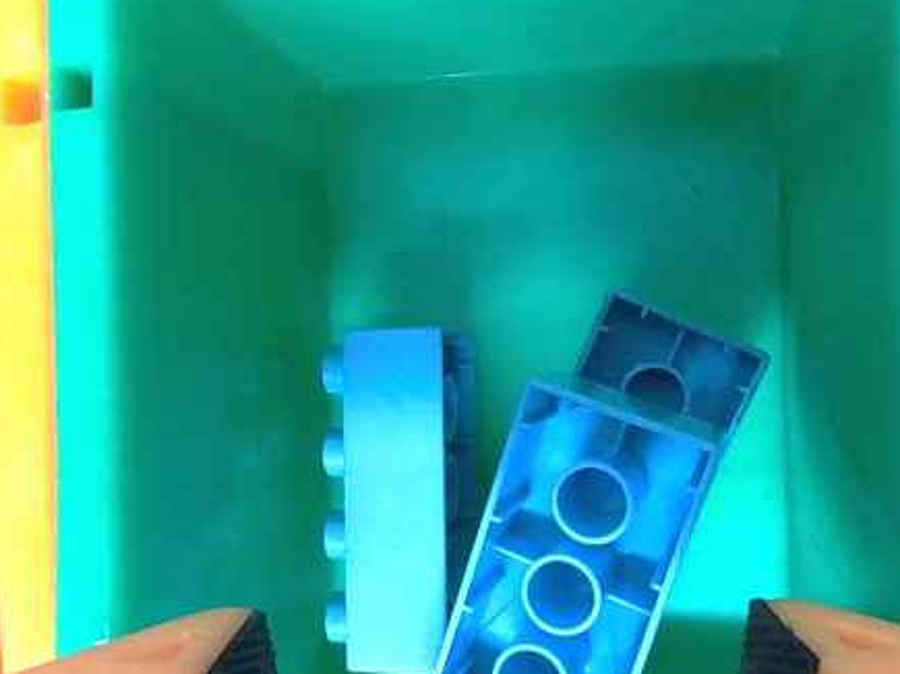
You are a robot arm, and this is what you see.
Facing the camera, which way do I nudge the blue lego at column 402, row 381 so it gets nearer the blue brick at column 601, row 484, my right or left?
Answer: Left.
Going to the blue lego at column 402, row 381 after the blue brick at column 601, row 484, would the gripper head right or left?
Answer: Left.
